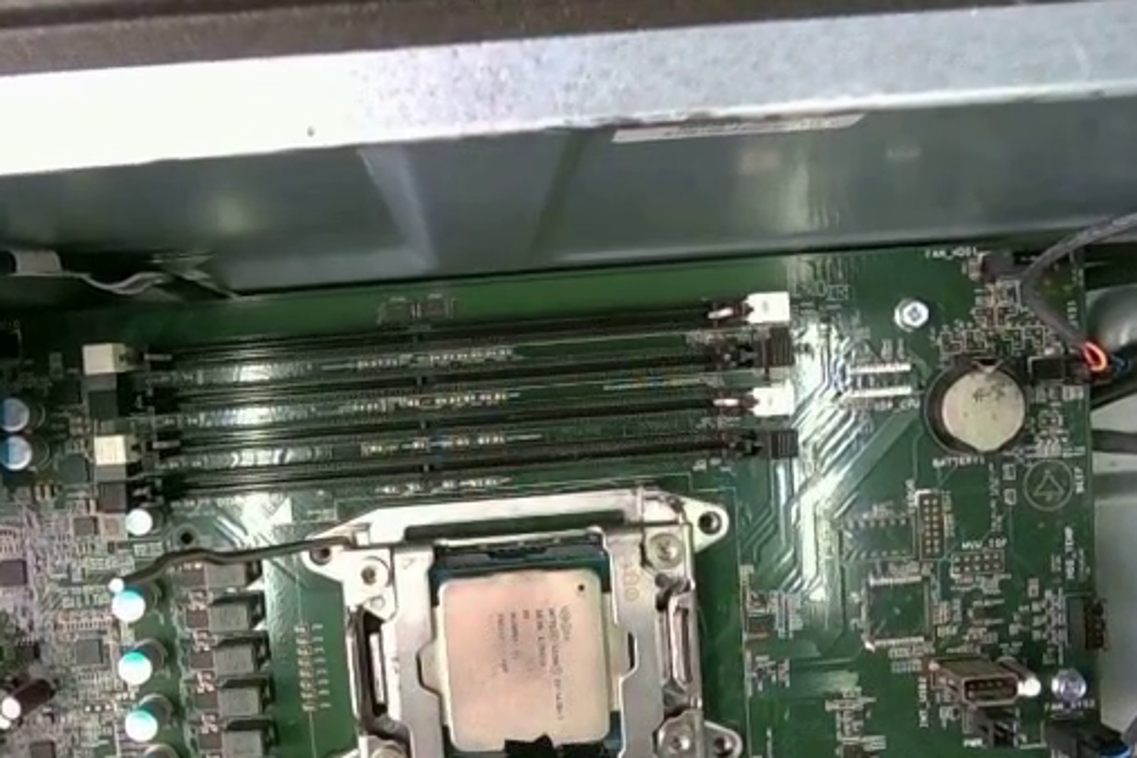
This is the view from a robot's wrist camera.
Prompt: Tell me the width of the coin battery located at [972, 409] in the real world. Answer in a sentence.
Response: In reality, the coin battery located at [972, 409] is 2.4cm wide.

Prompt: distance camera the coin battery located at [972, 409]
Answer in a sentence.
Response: The camera is separated from the coin battery located at [972, 409] by 20.9cm.

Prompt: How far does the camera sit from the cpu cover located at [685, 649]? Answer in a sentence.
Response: The distance from the camera to the cpu cover located at [685, 649] comes out to 21.1cm.

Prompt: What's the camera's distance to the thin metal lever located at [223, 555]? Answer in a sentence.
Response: Seen from the camera, the thin metal lever located at [223, 555] lies at a depth of 20.9cm.

